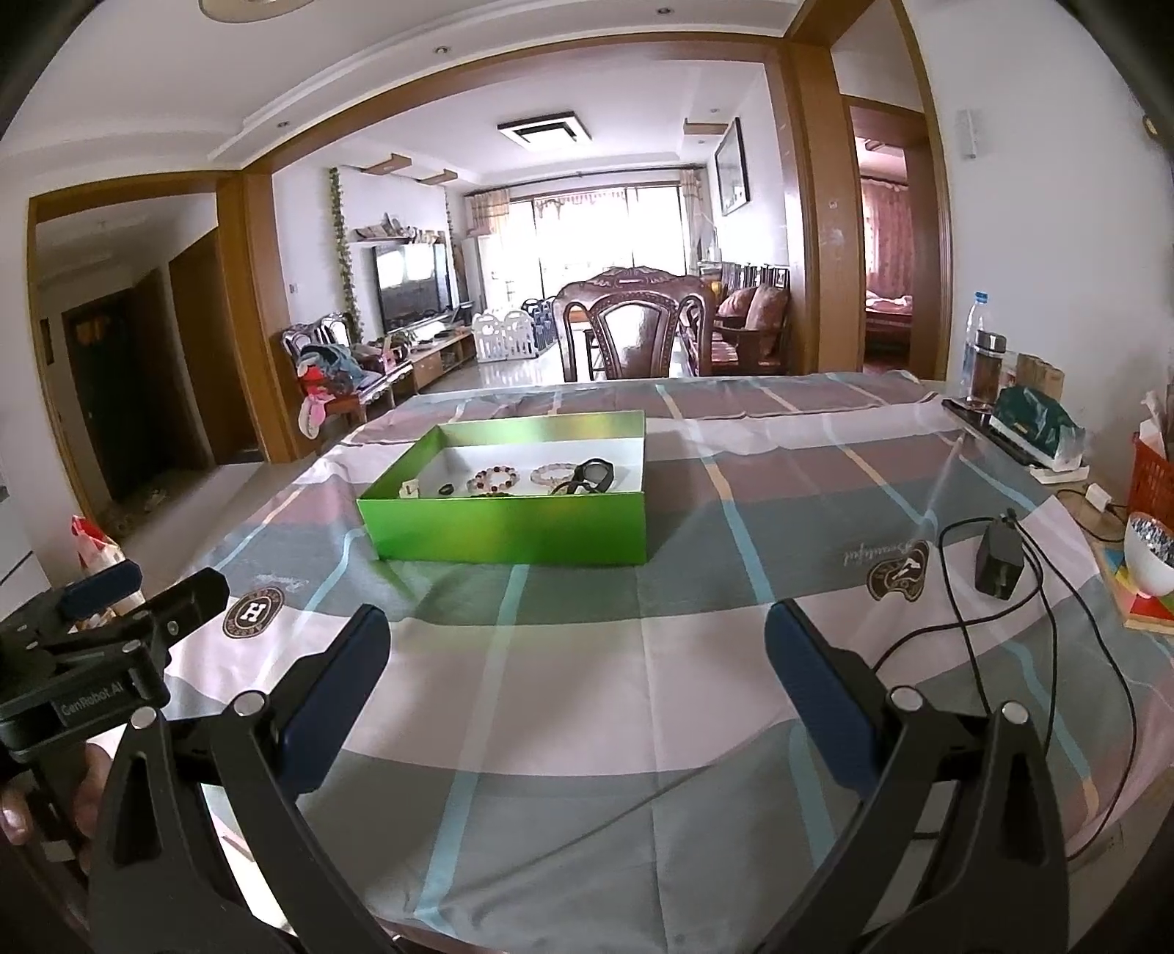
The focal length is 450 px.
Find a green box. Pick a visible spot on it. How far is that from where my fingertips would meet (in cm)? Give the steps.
Where the fingertips would meet: at (584, 602), depth ≈ 12.9 cm
Green box: at (540, 528), depth ≈ 38.2 cm
Forward = object depth - fingertip depth = 38.2 - 12.9 = 25.3 cm
Right of the fingertips ≈ -3.5 cm
Down from the fingertips ≈ 0.6 cm
Straight-line distance = √(forward² + right² + down²) = √(25.3² + (-3.5)² + 0.6²) = 25.5 cm
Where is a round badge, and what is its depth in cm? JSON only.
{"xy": [254, 610], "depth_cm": 36.1}
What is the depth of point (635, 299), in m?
1.150
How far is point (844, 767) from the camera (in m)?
0.063
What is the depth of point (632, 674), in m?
0.285
